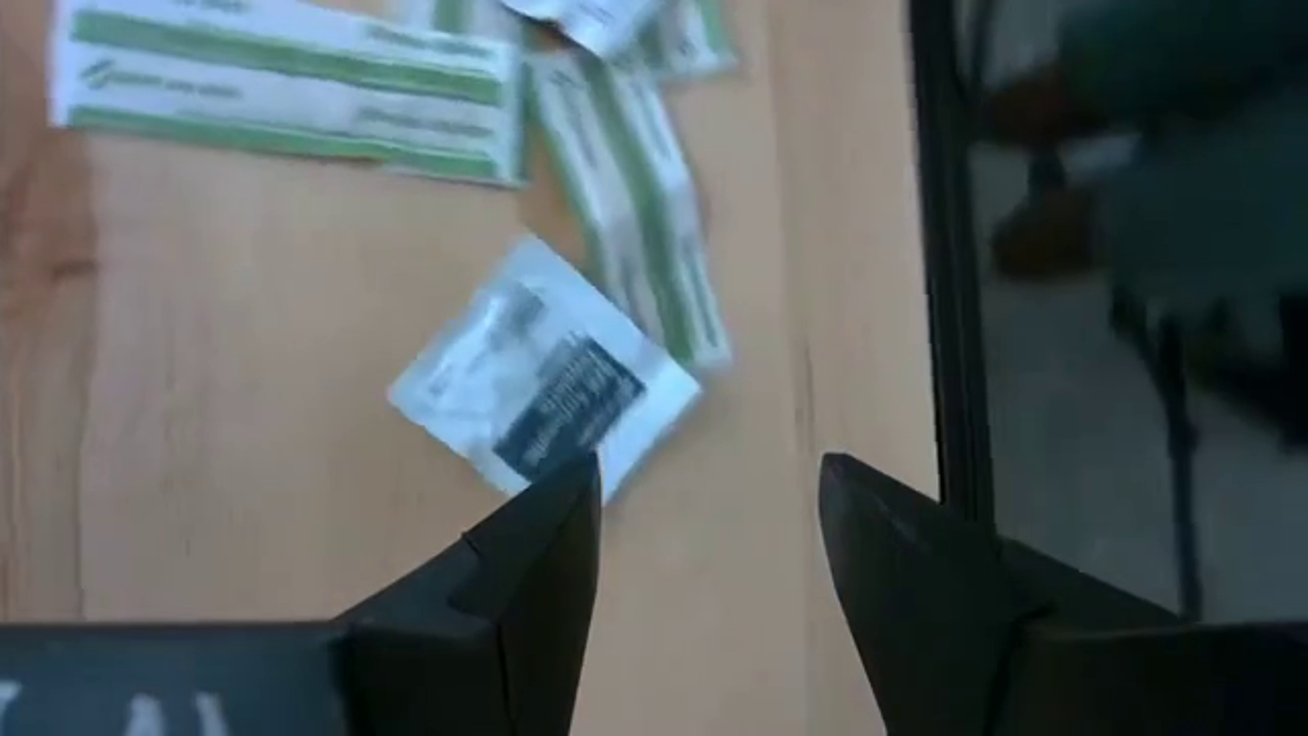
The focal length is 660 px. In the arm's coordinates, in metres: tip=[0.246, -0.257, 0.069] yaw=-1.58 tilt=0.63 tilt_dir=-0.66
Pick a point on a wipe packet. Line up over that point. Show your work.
Wipe packet: at (538, 385)
Going straight down, the gripper lands at: (598, 481)
Offset right in the image ≈ -0.017 m
Offset up in the image ≈ 0.023 m
Image right, in the arm's axes = (cos(yaw), sin(yaw)) = (cos(-1.58), sin(-1.58)) = (-0.009, -1.000)
Image up, in the arm's axes = (-sin(yaw), cos(yaw)) = (1.000, -0.009)
Move = offset right · image right + offset up · image up = -0.017 · (-0.009, -1.000) + 0.023 · (1.000, -0.009) = (0.023, 0.017) m
Target = tip + move = (0.246, -0.257) + (0.023, 0.017) = (0.269, -0.240) m
Distance to move = √(0.023² + 0.017²) = 0.029 m
Already lined up (within 0.02 m)? 0.029 ≥ 0.02, so no
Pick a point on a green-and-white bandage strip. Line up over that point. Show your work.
Green-and-white bandage strip: at (610, 135)
Going straight down, the gripper lands at: (598, 481)
Offset right in the image ≈ -0.002 m
Offset up in the image ≈ 0.087 m
Image right, in the arm's axes = (cos(yaw), sin(yaw)) = (cos(-1.58), sin(-1.58)) = (-0.009, -1.000)
Image up, in the arm's axes = (-sin(yaw), cos(yaw)) = (1.000, -0.009)
Move = offset right · image right + offset up · image up = -0.002 · (-0.009, -1.000) + 0.087 · (1.000, -0.009) = (0.087, 0.001) m
Target = tip + move = (0.246, -0.257) + (0.087, 0.001) = (0.333, -0.256) m
Distance to move = √(0.087² + 0.001²) = 0.087 m
Already lined up (within 0.02 m)? 0.087 ≥ 0.02, so no
